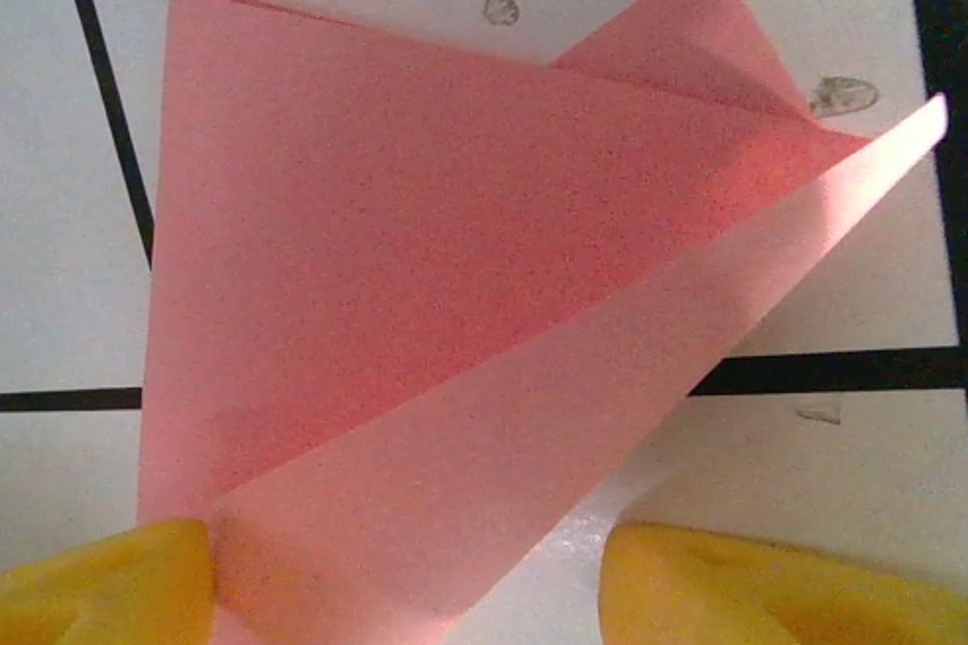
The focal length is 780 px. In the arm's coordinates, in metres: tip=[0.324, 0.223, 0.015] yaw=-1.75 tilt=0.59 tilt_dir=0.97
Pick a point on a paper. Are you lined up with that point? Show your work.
Paper: at (447, 270)
Spot straight below the gripper: (414, 556)
Gap right in the picture ≈ 0.003 m
Gap up in the picture ≈ 0.035 m
Picture right, in the arm's axes = (cos(yaw), sin(yaw)) = (cos(-1.75), sin(-1.75)) = (-0.178, -0.984)
Picture up, in the arm's axes = (-sin(yaw), cos(yaw)) = (0.984, -0.178)
Move = gap right × picture right + gap up × picture up = 0.003 × (-0.178, -0.984) + 0.035 × (0.984, -0.178) = (0.034, -0.009) m
New position = tip + move = (0.324, 0.223) + (0.034, -0.009) = (0.358, 0.214) m
Length of the move = √(0.034² + (-0.009)²) = 0.035 m
Lined up (within 0.02 m)? 0.035 ≥ 0.02, so no
